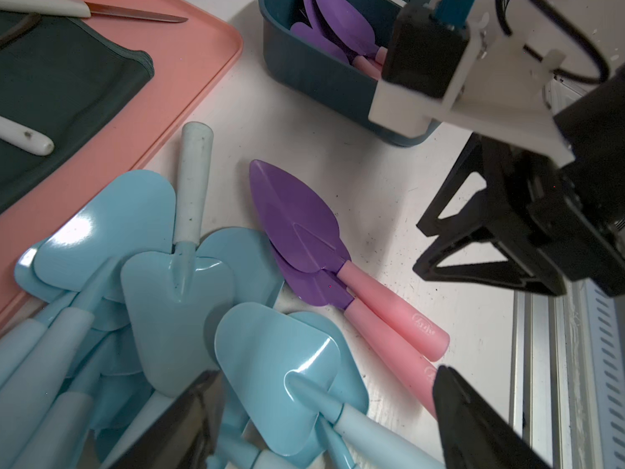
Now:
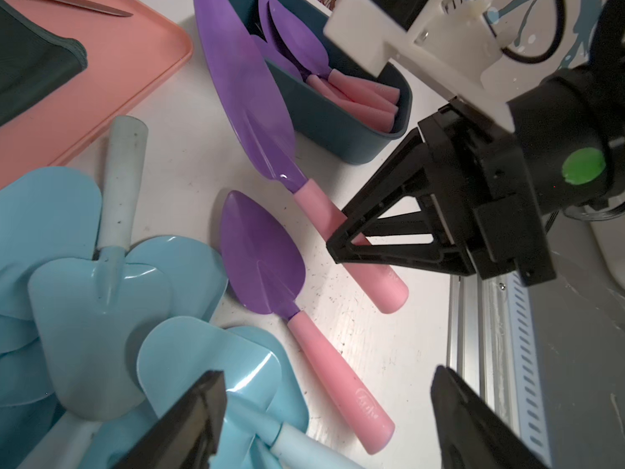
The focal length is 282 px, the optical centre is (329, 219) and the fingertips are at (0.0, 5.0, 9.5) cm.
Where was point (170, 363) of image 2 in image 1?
[241, 346]
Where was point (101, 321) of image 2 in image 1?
[178, 309]
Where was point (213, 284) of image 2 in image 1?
[273, 273]
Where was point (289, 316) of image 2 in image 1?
[344, 306]
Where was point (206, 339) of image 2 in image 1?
[271, 323]
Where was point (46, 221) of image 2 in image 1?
[132, 219]
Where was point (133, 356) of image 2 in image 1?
[211, 337]
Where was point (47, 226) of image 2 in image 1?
[133, 224]
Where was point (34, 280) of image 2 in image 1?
[124, 272]
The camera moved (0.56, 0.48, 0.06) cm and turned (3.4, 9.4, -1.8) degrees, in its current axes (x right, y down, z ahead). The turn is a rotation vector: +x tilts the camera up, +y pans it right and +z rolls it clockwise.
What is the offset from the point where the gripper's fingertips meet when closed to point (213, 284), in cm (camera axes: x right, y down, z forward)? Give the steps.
Same point in image 1: (273, 273)
Lens distortion: small
Corrected for the turn = (273, 273) rotated by (-3.4, -9.4, 1.8) degrees = (220, 291)
Parallax in x = 220 - 213 = 7 px, too small to triangulate
Depth: about 21.6 cm
Right of the camera: about -8.9 cm
Down from the camera: about 4.6 cm
Offset = (right, down, depth) - fingertips = (-8.9, 4.6, 21.6) - (0.0, 5.0, 9.5) = (-8.9, -0.4, 12.1) cm
Would closing now pinch that exact spot? no
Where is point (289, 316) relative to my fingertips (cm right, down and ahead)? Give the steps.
Same point in image 1: (344, 306)
Lens distortion: small
Corrected for the turn = (344, 306) rotated by (-3.4, -9.4, 1.8) degrees = (294, 325)
Parallax in y = 325 - 316 = 9 px, too small to triangulate
Depth: about 22.6 cm
Right of the camera: about -3.2 cm
Down from the camera: about 7.2 cm
Offset = (right, down, depth) - fingertips = (-3.2, 7.2, 22.6) - (0.0, 5.0, 9.5) = (-3.2, 2.2, 13.1) cm
Would closing now pinch that exact spot? no
